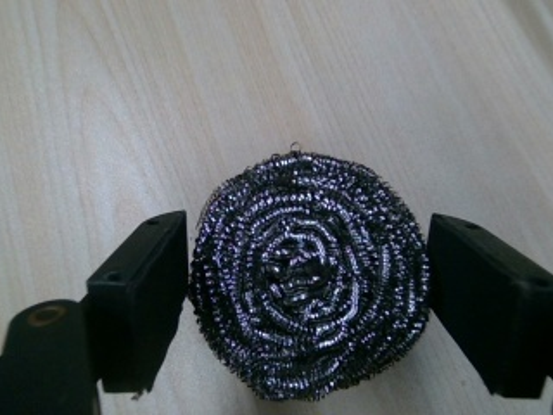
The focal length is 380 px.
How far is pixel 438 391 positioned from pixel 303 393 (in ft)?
0.186

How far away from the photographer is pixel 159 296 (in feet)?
0.247

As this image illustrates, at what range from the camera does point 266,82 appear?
131 millimetres

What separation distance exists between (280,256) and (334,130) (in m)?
0.063

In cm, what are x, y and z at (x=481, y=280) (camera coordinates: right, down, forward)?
(4.0, 1.4, 7.4)

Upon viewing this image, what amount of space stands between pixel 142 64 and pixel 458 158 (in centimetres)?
11.4

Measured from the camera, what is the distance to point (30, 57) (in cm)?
13.6

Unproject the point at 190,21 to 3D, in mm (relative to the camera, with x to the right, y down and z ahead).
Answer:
(-31, -68, 136)

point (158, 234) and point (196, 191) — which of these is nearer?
point (158, 234)

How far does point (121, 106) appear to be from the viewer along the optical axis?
0.132 metres

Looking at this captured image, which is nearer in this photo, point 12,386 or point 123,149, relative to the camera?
point 12,386

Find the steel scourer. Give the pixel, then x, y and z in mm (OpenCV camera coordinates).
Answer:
(306, 277), at (6, 15, 80)

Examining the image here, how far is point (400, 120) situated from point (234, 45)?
0.064 meters

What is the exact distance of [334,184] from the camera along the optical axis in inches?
3.21

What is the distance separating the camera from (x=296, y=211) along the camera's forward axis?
81 mm

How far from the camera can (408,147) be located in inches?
4.94

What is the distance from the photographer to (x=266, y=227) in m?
0.081

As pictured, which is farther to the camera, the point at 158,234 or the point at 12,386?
the point at 158,234
